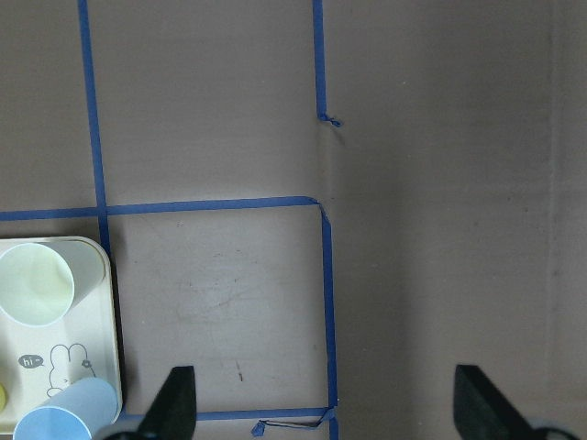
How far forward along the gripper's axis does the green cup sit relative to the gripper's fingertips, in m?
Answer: about 0.272 metres
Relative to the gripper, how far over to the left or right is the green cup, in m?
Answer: 0.284 metres to the left
